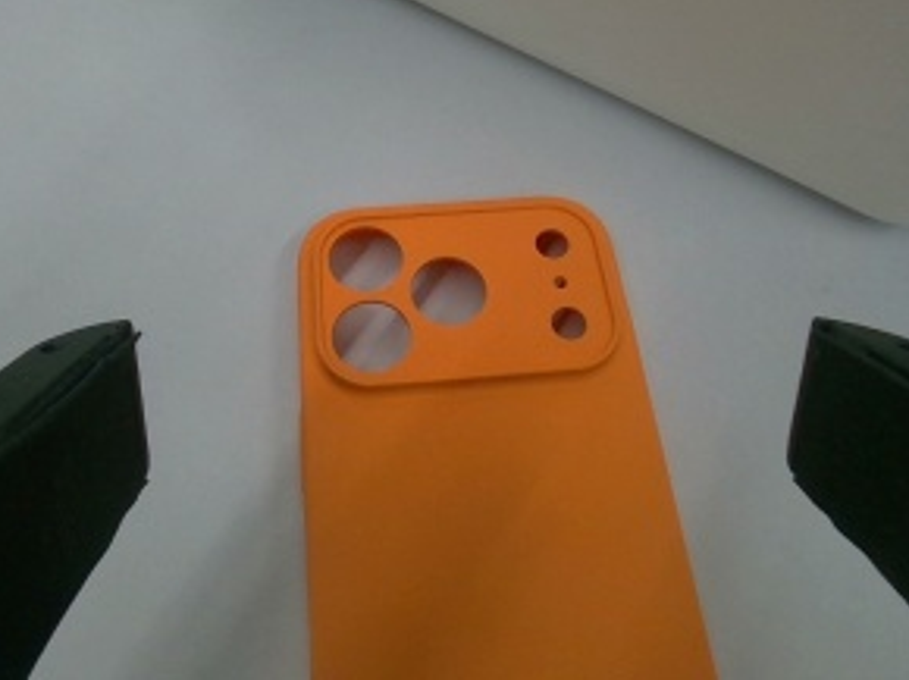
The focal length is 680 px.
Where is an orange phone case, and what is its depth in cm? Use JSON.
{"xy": [499, 562], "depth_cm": 13.4}
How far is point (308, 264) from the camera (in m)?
0.16
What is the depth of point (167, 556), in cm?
14.2
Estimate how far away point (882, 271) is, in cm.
17.1
